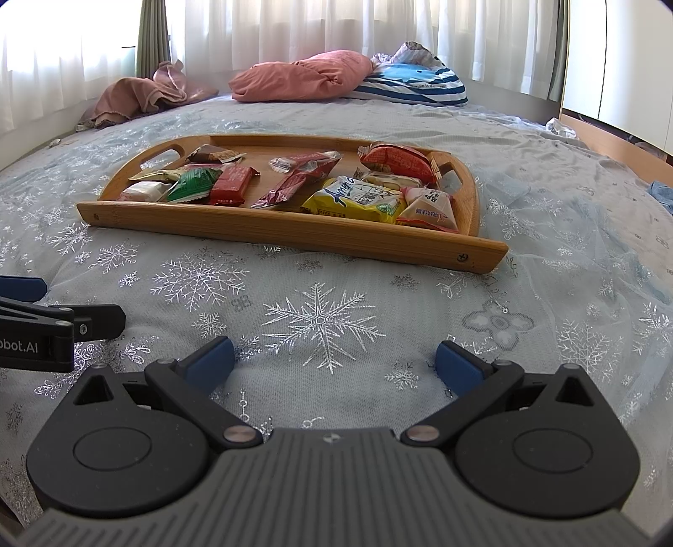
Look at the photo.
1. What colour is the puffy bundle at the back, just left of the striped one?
Dusty pink
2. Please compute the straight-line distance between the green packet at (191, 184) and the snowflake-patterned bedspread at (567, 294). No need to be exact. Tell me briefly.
I'd say 303 mm.
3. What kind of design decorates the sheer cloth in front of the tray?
It is decorated mostly with shiny silvery snowflakes.
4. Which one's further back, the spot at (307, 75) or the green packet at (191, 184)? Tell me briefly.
My answer is the spot at (307, 75).
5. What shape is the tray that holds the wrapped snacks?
It is a long rectangle with rounded back corners.
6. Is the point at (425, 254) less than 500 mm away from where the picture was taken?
yes
